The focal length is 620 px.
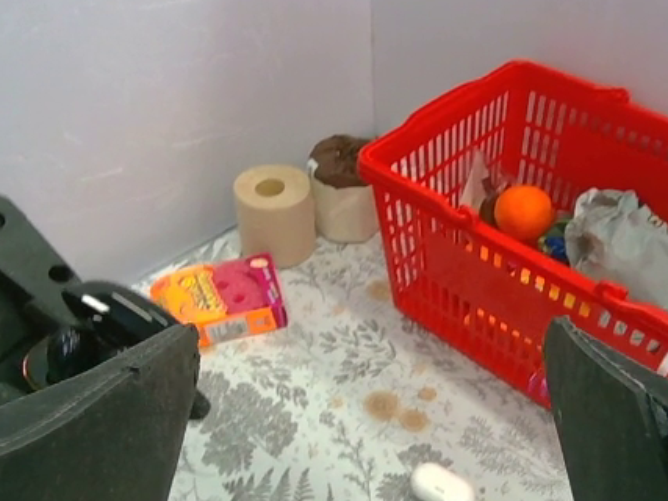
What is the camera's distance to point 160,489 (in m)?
0.126

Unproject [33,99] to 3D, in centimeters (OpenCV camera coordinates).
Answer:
(-33.8, -17.1, 71.7)

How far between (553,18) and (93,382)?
78.8cm

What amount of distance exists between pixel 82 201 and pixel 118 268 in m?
0.128

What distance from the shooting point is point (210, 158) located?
0.920 metres

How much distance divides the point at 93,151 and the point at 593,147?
0.637 m

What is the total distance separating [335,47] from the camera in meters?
0.969

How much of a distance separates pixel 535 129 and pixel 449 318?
0.300 metres

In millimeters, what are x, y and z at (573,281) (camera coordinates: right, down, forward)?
(204, 26, 509)

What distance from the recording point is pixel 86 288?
0.201m

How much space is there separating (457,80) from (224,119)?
351 mm

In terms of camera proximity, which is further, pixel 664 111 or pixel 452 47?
pixel 452 47

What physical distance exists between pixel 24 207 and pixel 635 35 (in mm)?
758

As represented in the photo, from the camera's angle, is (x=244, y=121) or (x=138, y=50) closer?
(x=138, y=50)

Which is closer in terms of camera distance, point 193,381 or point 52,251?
point 193,381

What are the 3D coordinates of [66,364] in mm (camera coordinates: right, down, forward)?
(-82, 35, 194)

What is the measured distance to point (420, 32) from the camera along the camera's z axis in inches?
36.51

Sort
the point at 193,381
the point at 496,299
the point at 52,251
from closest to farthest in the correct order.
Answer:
the point at 193,381 → the point at 52,251 → the point at 496,299

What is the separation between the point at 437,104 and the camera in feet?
2.350

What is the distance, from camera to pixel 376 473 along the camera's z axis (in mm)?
640

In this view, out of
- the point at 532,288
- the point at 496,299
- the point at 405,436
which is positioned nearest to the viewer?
the point at 532,288

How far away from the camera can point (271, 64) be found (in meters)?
0.907

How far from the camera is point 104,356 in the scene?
0.658 ft
